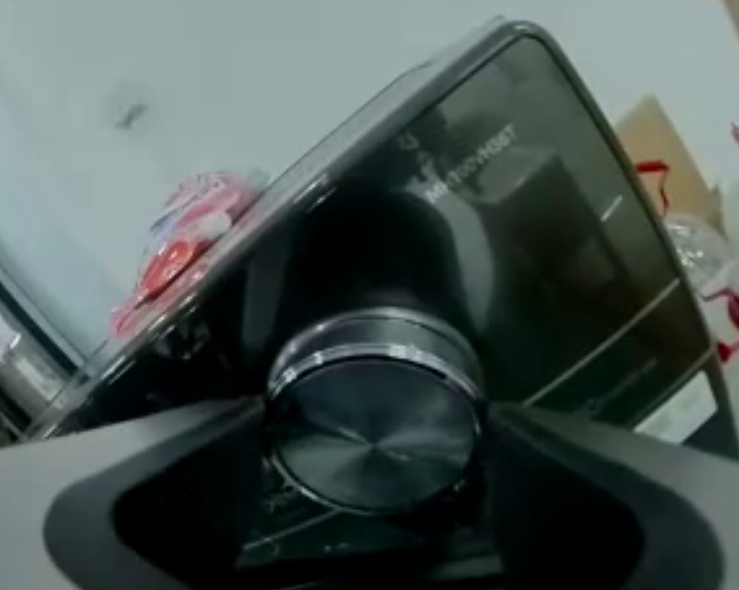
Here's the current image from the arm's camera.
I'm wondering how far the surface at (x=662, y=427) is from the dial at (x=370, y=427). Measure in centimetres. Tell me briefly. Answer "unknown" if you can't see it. Roughly 12 centimeters.
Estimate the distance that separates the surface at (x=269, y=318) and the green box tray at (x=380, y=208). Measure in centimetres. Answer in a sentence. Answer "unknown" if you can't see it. unknown
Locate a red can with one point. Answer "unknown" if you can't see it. unknown
